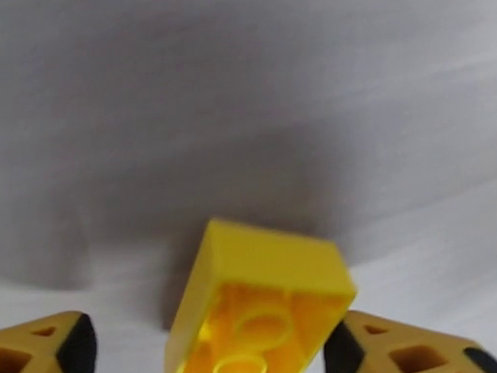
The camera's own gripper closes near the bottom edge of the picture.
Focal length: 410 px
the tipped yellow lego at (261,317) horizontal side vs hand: Right.
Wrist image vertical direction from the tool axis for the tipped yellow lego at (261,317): Up.
